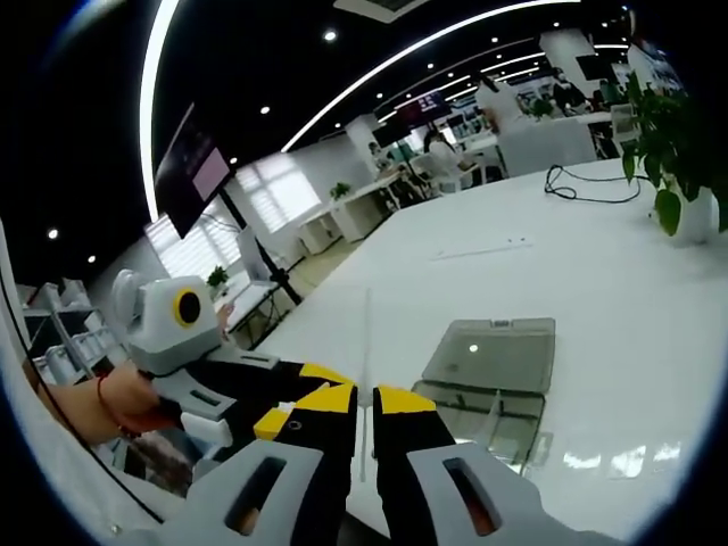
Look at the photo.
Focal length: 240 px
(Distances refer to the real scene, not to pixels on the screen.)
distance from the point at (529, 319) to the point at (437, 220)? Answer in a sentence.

Between the point at (529, 319) and the point at (437, 220), the distance is 0.67 m.

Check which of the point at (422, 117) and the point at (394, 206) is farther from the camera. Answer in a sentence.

Of the point at (422, 117) and the point at (394, 206), the one sitting further away is the point at (394, 206).

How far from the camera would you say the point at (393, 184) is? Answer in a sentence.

The camera's distance to the point at (393, 184) comes out to 4.09 m.

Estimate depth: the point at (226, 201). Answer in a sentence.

The camera is separated from the point at (226, 201) by 0.86 m.

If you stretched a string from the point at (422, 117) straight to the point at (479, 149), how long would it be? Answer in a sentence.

distance from the point at (422, 117) to the point at (479, 149) is roughly 0.73 m

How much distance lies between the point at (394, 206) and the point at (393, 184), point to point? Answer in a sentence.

The actual distance between the point at (394, 206) and the point at (393, 184) is close to 0.41 m.

